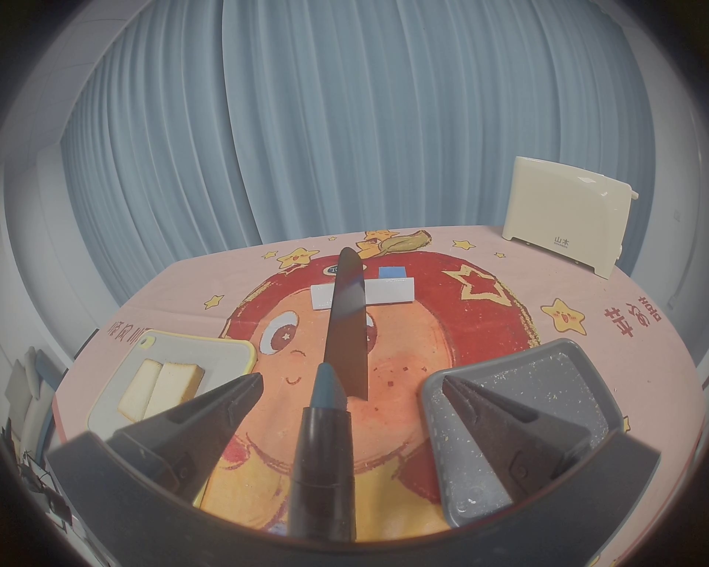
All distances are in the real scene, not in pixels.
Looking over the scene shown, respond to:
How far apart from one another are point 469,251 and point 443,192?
65.3 cm

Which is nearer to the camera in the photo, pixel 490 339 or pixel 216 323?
pixel 490 339

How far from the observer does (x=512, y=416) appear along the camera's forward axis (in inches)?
1.88

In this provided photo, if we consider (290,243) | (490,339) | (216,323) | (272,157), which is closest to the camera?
(490,339)

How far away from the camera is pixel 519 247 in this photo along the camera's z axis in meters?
0.284

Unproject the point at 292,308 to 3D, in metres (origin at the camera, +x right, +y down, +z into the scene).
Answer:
(-0.077, 0.031, 0.230)

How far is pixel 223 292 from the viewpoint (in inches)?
11.33

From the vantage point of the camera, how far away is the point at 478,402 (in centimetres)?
6.5

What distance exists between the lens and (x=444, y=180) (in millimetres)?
756

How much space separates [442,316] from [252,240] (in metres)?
1.048

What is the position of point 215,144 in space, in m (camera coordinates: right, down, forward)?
(-0.668, -0.669, 0.666)

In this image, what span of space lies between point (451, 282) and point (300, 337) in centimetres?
19.2

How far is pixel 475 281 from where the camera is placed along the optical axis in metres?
0.225

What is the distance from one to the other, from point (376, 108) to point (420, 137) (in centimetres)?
21.1

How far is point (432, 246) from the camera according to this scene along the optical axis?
12.65 inches

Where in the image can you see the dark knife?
(347, 325)

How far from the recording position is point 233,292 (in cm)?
28.3

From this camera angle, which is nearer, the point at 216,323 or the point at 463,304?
the point at 463,304
